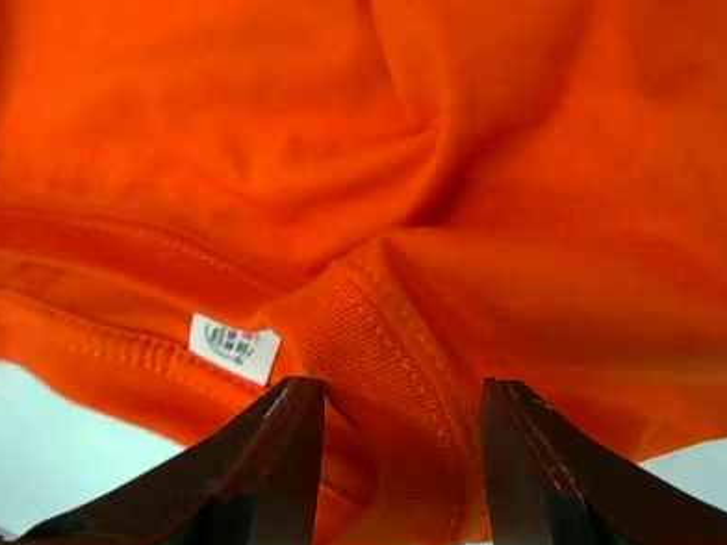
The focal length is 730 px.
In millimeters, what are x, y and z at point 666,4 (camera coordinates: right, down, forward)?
(60, -53, 141)

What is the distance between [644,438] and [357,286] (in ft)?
0.25

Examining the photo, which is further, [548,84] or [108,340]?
[108,340]

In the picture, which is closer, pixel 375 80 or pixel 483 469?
pixel 483 469

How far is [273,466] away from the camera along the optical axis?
0.317 ft

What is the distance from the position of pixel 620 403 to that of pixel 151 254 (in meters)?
0.13

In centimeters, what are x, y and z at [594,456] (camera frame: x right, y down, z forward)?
(3.1, 2.5, 9.5)

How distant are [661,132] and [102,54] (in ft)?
0.46

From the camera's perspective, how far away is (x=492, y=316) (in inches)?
6.04

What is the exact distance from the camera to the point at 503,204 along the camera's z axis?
0.17 meters

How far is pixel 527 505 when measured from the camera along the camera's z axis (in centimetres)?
8.8

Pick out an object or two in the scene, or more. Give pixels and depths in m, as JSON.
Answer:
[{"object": "ribbed collar", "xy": [388, 343], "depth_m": 0.148}, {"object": "white label", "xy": [238, 347], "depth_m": 0.209}]

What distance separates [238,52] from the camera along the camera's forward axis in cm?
17.9

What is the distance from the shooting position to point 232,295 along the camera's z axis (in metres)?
0.19

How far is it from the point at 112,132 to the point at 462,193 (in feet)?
0.33

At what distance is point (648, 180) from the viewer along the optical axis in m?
0.15

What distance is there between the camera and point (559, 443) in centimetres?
10.0

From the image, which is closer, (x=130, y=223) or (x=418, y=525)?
(x=418, y=525)
